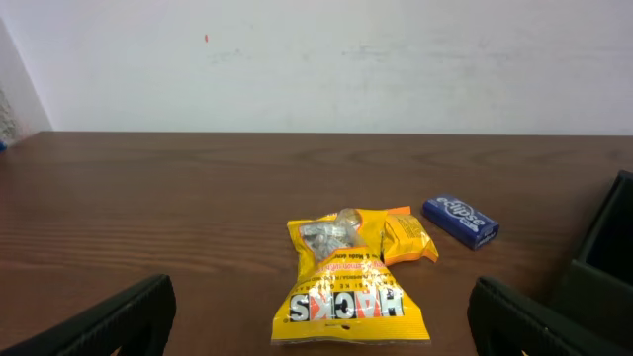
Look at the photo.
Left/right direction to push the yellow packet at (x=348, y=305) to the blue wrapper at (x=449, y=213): right.
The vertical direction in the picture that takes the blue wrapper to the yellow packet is down.
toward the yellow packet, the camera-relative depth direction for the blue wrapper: closer
